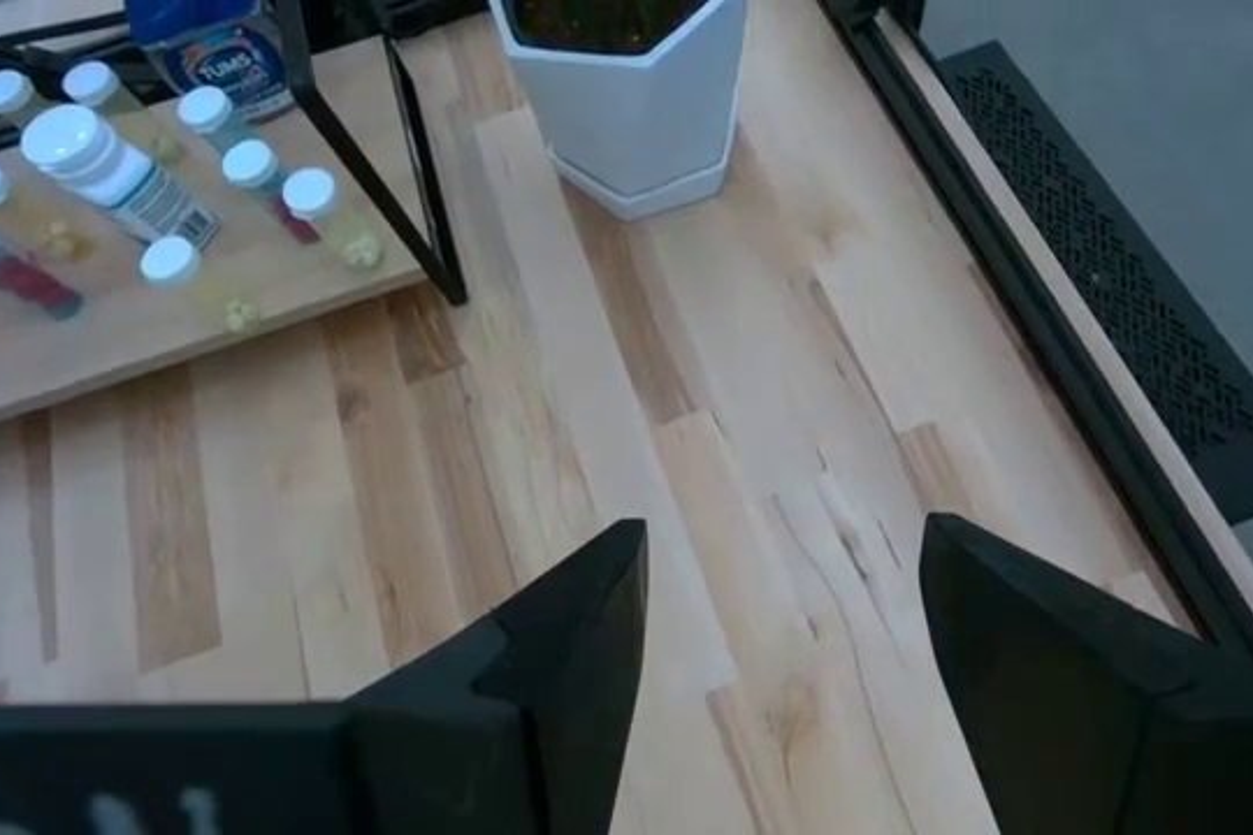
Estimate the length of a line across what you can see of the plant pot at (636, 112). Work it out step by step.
Physical size ≈ 11.6 cm
Opposite edges: (532, 110), (734, 110)
Size in the image = 734 - 532 = 202 px
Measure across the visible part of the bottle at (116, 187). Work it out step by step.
Physical size ≈ 3.4 cm
Opposite edges: (103, 206), (141, 154)
Size in the image = √((141 - 103)² + (206 - 154)²) = 64 px
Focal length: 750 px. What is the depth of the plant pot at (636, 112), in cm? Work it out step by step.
Distance = focal length · physical size / size in the image = 750 · 11.6 / 202 = 43.1 cm
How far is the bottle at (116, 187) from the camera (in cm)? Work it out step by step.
Distance = focal length · physical size / size in the image = 750 · 3.4 / 64 = 39.8 cm
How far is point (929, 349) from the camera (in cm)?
44.9
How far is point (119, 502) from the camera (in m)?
0.445
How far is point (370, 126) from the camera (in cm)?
48.0
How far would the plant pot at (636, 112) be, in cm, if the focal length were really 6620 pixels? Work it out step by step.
Distance = focal length · physical size / size in the image = 6620 · 11.6 / 202 = 380.2 cm
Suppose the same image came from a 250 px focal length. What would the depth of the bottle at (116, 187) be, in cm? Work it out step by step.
Distance = focal length · physical size / size in the image = 250 · 3.4 / 64 = 13.3 cm
